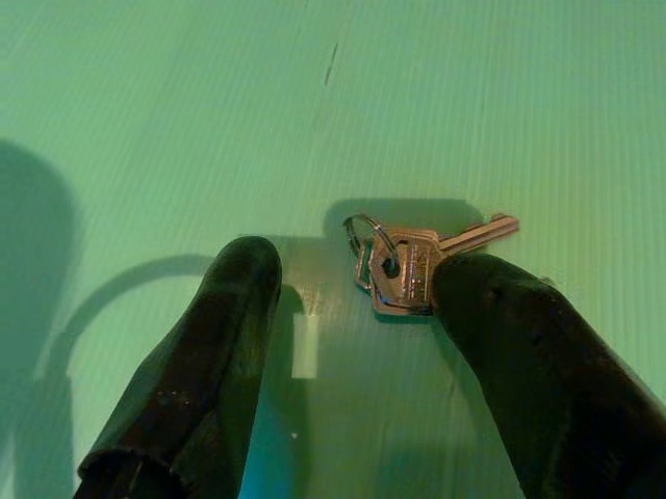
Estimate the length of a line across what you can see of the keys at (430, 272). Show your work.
True size: about 2.2 cm
Opposite edges: (430, 313), (431, 230)
Size in pixels = sqrt((431 - 430)^2 + (313 - 230)^2) = 83 px
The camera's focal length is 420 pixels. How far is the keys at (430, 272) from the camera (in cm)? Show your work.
Distance from the camera = focal length * true size / size in pixels = 420 * 2.2 / 83 = 11.1 cm
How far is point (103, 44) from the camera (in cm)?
14.6
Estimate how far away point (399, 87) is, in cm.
13.6
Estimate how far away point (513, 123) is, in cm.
13.0
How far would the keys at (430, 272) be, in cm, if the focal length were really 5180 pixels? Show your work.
Distance from the camera = focal length * true size / size in pixels = 5180 * 2.2 / 83 = 137.3 cm
